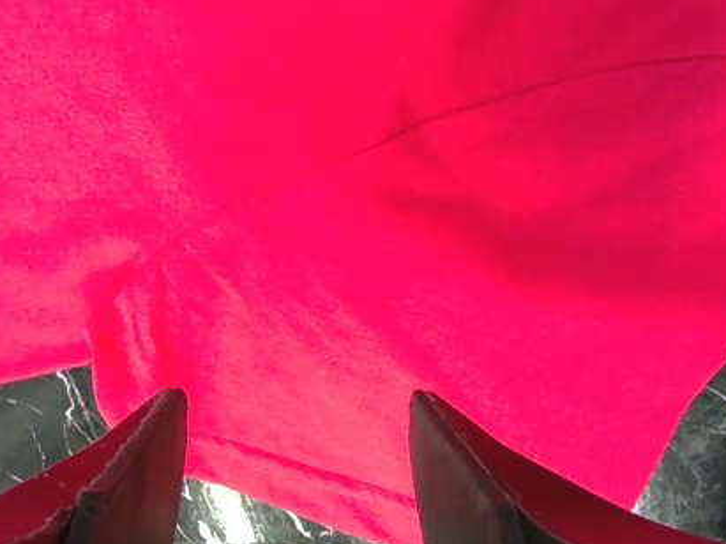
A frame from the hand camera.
Q: Which way is the red cloth @ (x=338, y=151) from the fingertips, left or right, and how far? I need it in mm. No need to be exact. Digits only. Count right as positive.
A: 11
Q: How far is it, along the gripper's heading, from the fingertips to the red cloth @ (x=338, y=151)? I need it in mm. No need to be exact. Digits only.
A: 68
